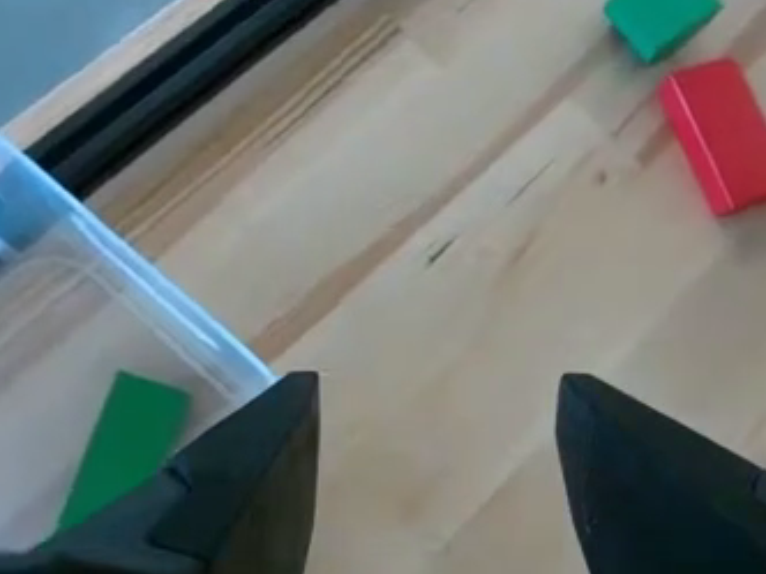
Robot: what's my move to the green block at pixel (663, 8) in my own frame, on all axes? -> right: 102 mm, up: 57 mm, forward: 223 mm
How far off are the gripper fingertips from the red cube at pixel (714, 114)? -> about 236 mm
